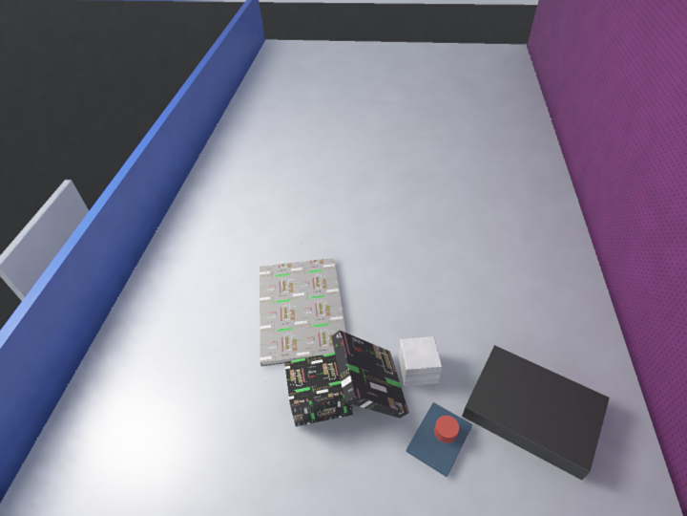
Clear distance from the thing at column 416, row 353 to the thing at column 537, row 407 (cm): 6
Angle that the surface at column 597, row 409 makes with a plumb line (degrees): 90
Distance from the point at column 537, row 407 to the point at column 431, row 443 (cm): 18
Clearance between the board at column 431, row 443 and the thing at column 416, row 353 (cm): 4
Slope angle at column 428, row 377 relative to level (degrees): 90
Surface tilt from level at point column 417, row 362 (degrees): 1
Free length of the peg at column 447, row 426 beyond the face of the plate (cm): 2
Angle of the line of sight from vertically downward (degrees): 43
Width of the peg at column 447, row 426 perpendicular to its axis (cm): 4
